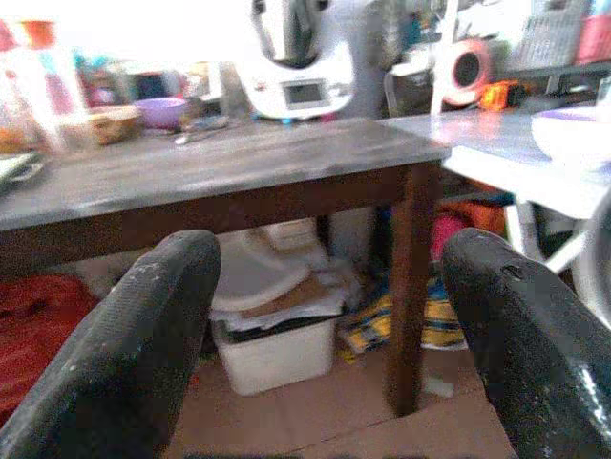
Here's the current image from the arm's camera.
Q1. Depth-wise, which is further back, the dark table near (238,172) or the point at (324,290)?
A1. point at (324,290)

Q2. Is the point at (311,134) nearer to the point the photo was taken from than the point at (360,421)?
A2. Yes.

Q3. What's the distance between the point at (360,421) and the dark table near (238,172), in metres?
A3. 0.694

